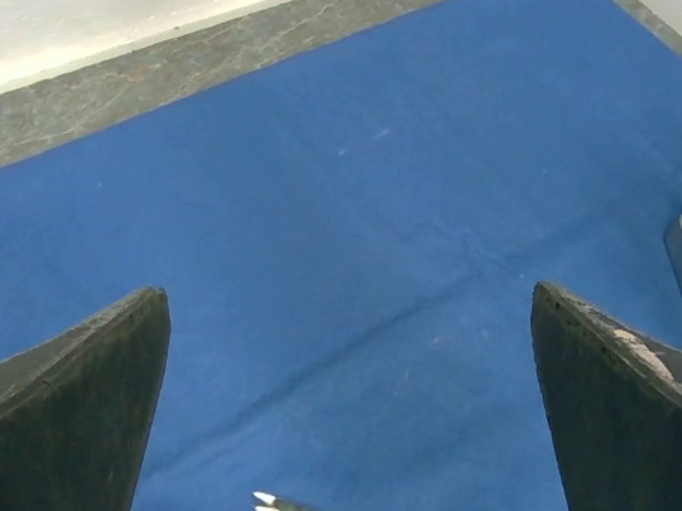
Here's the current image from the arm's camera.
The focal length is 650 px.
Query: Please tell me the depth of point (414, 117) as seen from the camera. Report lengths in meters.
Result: 0.610
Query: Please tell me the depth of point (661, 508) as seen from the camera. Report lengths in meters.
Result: 0.087
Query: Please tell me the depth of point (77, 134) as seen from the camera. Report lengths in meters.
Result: 0.581
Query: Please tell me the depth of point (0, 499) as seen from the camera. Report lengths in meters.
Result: 0.080
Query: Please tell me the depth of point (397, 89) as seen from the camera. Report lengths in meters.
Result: 0.627
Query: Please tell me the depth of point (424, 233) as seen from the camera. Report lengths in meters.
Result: 0.547
